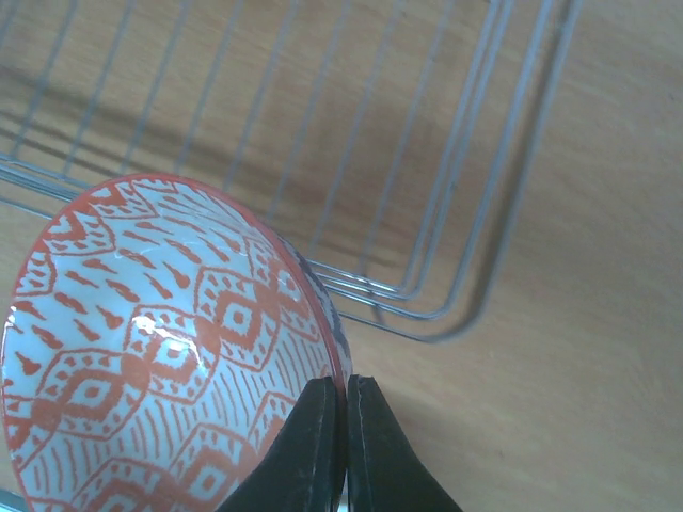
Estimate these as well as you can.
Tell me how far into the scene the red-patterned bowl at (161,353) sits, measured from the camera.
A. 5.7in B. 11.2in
A
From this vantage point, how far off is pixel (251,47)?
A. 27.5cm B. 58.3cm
A
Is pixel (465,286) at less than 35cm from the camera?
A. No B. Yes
B
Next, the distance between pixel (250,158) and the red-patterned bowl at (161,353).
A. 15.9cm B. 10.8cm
A
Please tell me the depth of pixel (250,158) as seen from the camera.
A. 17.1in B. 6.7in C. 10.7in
C
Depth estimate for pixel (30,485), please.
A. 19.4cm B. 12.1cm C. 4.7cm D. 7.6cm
B
